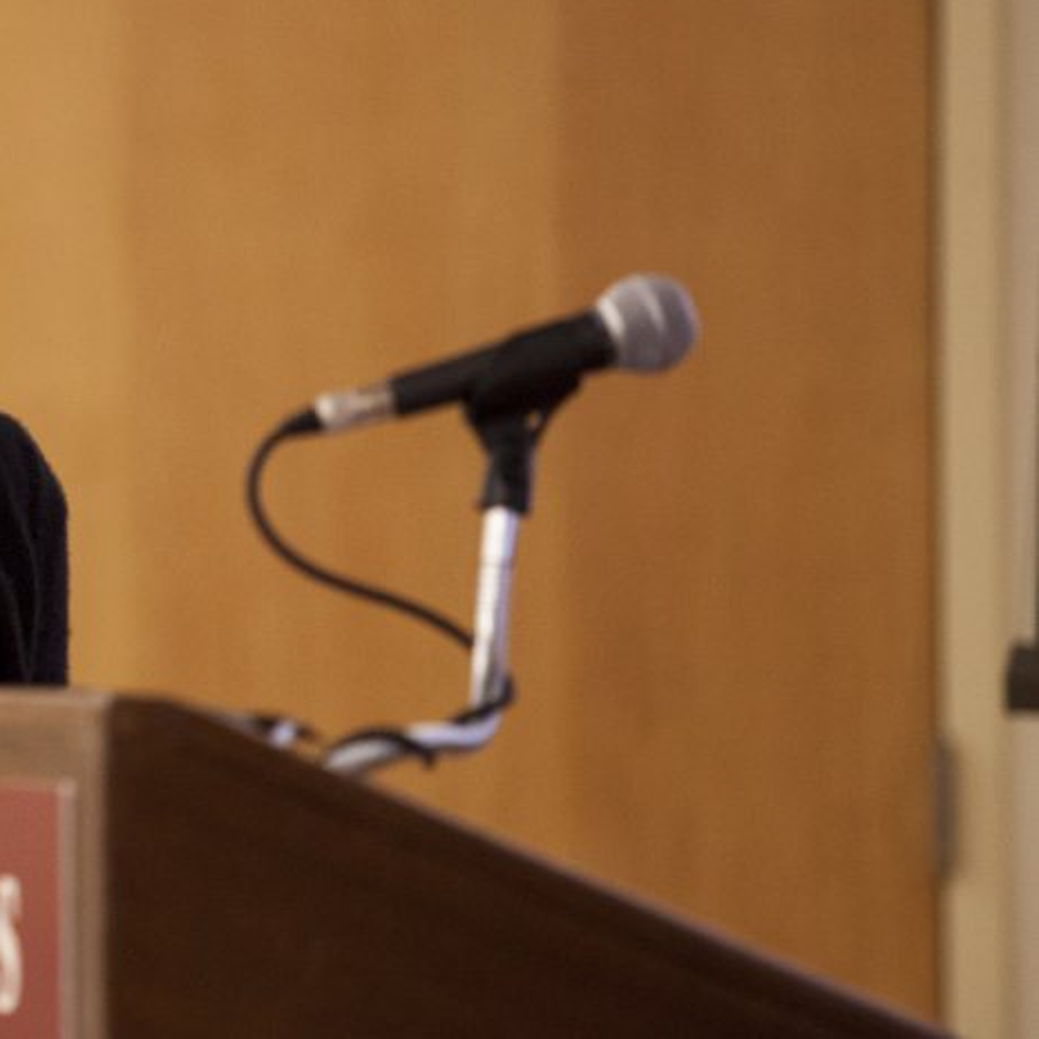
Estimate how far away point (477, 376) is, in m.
5.240
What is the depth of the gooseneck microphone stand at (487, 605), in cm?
522.8
